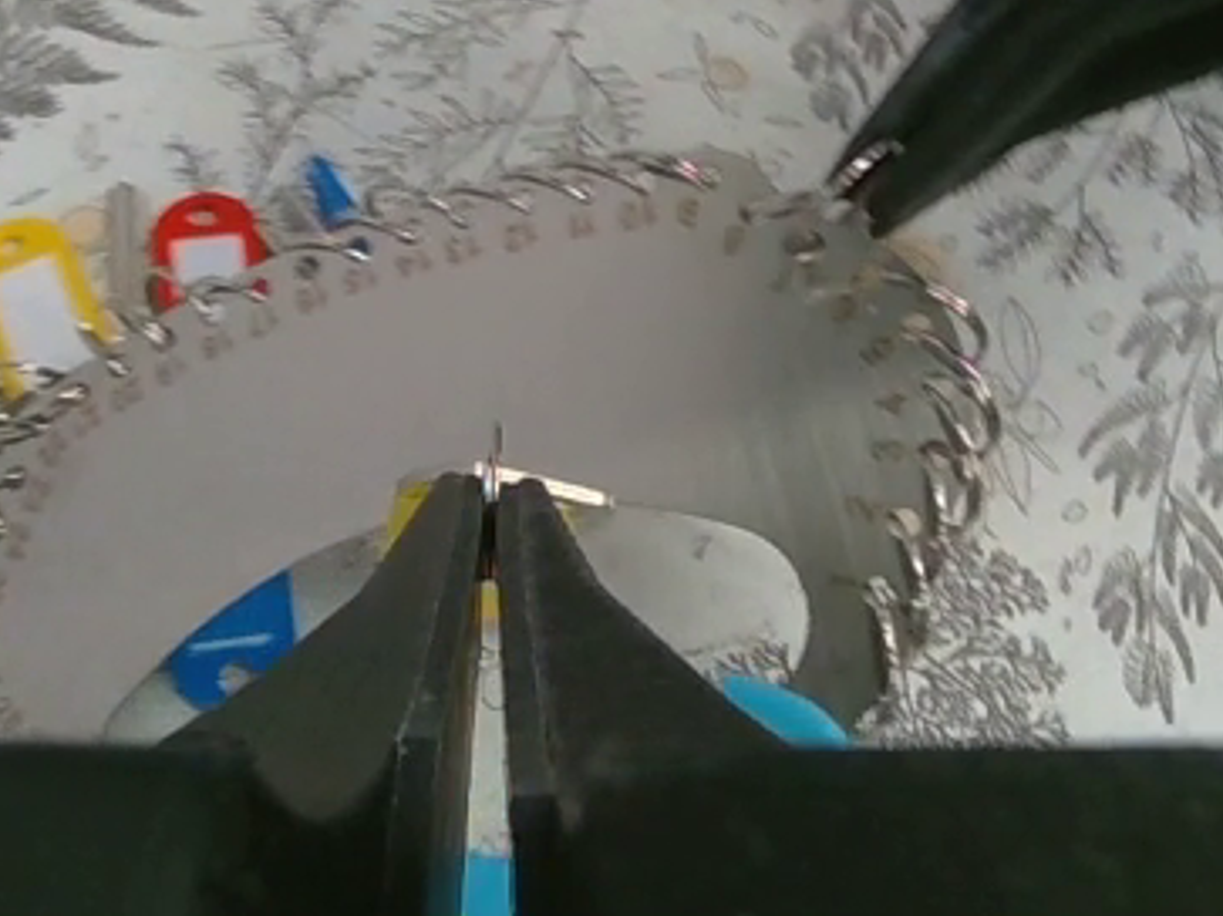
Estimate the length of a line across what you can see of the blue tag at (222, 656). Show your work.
Real size ≈ 2.3 cm
Edges: (177, 689), (292, 606)
Apparent size = √((292 - 177)² + (689 - 606)²) = 142 px
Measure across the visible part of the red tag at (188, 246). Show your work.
Real size ≈ 2.2 cm
Edges: (152, 263), (254, 217)
Apparent size = √((254 - 152)² + (263 - 217)²) = 112 px
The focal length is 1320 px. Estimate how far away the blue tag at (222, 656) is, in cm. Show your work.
Distance from the camera = focal length × real size / apparent size = 1320 × 2.3 / 142 = 21.4 cm
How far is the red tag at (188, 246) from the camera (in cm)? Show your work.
Distance from the camera = focal length × real size / apparent size = 1320 × 2.2 / 112 = 25.9 cm
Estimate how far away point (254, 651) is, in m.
0.224
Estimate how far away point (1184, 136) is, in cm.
31.5
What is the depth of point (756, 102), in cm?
30.6
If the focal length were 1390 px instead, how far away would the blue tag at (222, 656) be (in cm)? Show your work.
Distance from the camera = focal length × real size / apparent size = 1390 × 2.3 / 142 = 22.5 cm
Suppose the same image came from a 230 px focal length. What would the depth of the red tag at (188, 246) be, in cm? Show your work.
Distance from the camera = focal length × real size / apparent size = 230 × 2.2 / 112 = 4.5 cm
